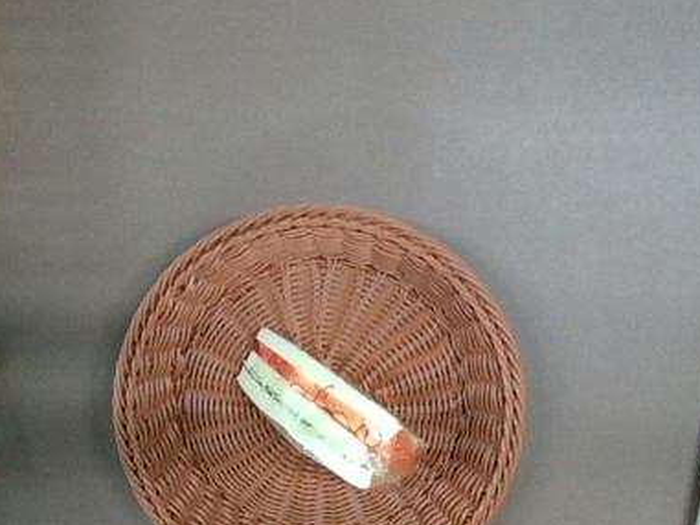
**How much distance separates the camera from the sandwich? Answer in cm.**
46.9 cm.

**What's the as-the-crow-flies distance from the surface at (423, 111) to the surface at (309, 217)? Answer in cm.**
12.5 cm.

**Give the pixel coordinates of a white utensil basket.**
Can't see any white utensil basket.

